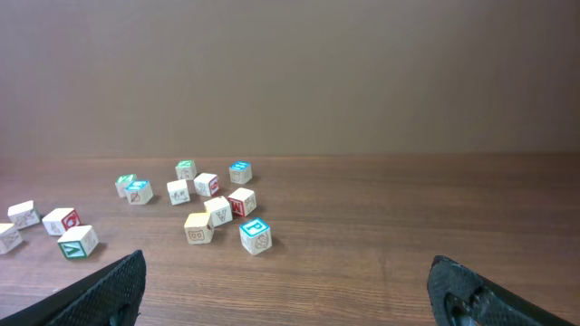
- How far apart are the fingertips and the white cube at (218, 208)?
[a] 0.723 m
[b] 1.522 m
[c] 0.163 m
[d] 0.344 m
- [d]
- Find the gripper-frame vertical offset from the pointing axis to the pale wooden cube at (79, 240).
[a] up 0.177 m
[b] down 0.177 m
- [b]
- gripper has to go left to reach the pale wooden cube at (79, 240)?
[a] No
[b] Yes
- [b]
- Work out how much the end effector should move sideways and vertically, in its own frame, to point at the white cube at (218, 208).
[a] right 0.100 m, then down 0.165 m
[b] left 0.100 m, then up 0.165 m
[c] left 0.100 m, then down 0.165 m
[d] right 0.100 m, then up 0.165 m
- [c]
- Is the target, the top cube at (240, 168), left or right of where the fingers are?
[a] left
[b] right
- [a]
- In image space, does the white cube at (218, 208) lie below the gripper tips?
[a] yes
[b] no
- [b]
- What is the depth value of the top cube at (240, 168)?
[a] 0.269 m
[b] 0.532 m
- [b]
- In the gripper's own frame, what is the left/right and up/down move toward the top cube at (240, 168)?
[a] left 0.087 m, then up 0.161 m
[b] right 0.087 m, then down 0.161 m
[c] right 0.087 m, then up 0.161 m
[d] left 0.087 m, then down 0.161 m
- [d]
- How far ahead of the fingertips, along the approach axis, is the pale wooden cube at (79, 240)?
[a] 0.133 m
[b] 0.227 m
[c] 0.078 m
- [b]
